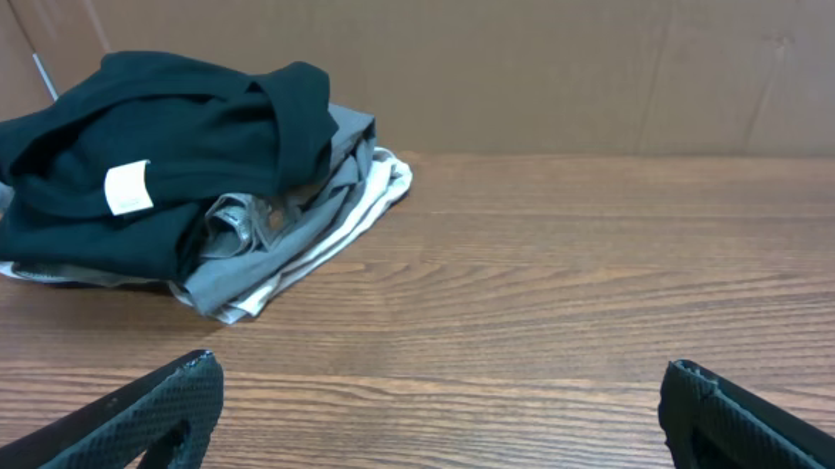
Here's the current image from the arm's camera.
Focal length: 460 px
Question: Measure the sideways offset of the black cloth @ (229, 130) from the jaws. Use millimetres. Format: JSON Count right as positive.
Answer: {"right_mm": -155}

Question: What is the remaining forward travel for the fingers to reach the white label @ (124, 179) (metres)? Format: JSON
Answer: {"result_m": 0.210}

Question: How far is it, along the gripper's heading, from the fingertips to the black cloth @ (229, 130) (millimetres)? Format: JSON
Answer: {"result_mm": 254}

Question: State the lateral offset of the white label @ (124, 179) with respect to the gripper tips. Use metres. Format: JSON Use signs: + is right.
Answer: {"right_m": -0.211}

